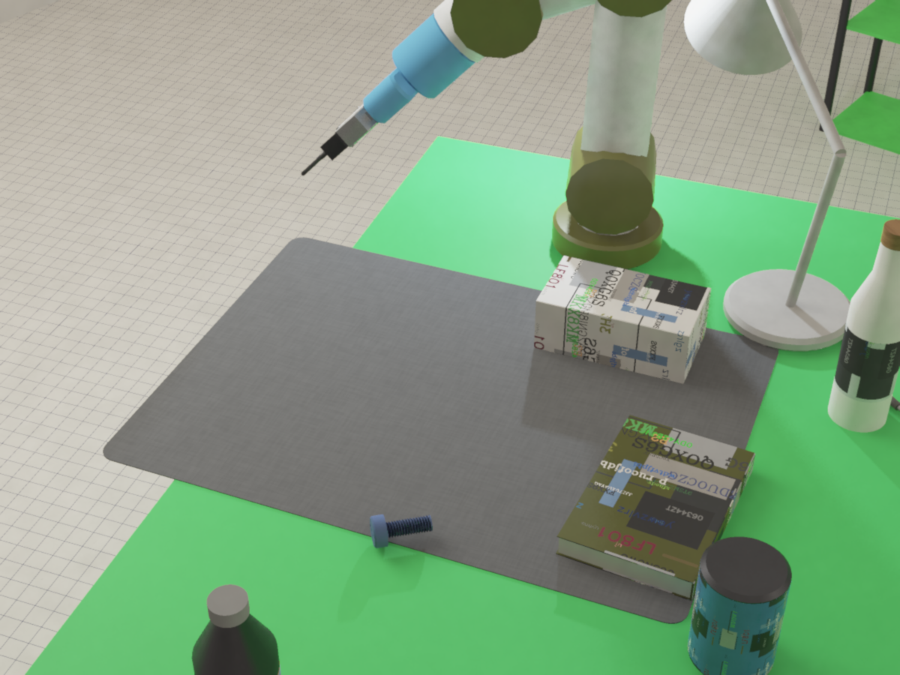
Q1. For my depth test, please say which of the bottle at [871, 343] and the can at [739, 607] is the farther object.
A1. The bottle

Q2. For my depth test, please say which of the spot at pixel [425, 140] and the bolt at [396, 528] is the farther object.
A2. The spot at pixel [425, 140]

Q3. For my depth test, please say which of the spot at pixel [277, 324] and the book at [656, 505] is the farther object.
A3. The spot at pixel [277, 324]

